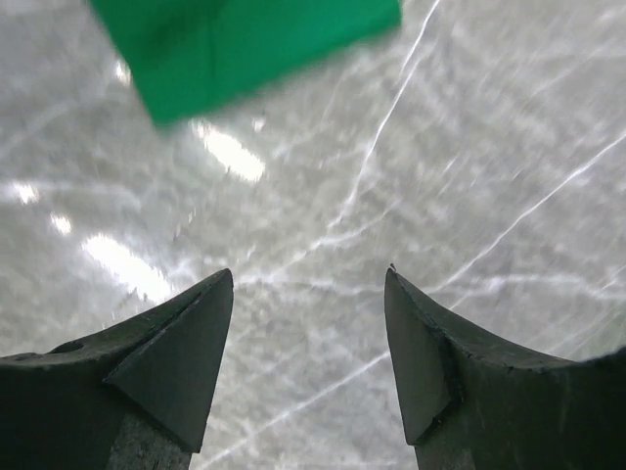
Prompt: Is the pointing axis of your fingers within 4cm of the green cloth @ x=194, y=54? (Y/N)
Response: N

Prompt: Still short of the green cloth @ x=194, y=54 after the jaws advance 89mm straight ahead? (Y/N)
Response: Y

